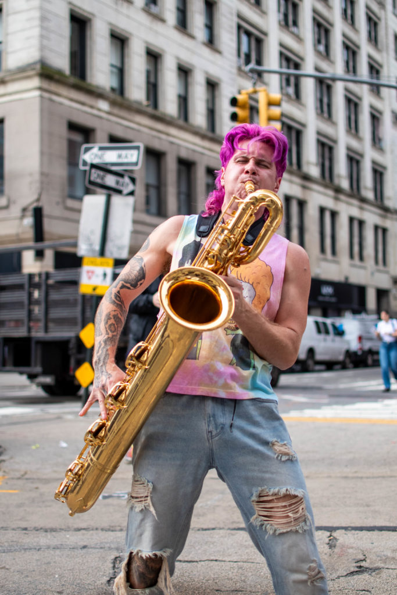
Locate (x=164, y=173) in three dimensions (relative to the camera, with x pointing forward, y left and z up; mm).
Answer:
(26484, 1325, 4877)

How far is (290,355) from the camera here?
2.42 m

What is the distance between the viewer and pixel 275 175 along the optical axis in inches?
103

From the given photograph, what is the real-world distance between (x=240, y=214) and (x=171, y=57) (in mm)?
26092

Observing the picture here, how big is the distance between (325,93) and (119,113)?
20217 mm

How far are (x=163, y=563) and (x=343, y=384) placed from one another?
15.6 metres

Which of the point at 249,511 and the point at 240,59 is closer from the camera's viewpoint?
the point at 249,511

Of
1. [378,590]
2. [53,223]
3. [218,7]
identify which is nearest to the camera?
[378,590]

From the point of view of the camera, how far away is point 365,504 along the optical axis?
4996 mm

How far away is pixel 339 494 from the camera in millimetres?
5375

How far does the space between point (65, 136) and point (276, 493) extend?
2081 cm

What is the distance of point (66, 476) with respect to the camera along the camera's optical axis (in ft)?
8.07

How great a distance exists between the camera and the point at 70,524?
4602mm

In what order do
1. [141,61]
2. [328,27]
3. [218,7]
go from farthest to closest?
1. [328,27]
2. [218,7]
3. [141,61]

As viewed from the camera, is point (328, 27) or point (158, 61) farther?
point (328, 27)

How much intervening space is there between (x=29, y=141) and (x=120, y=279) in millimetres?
19432

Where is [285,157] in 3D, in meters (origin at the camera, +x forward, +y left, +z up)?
(2.66, -0.34, 0.55)

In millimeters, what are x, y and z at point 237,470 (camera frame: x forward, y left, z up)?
(2316, -134, -594)

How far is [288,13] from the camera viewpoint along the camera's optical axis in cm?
3675

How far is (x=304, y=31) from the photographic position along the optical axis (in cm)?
3756

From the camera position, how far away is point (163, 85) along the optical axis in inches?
1035

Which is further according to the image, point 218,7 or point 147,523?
point 218,7

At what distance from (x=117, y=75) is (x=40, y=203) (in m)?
6.70
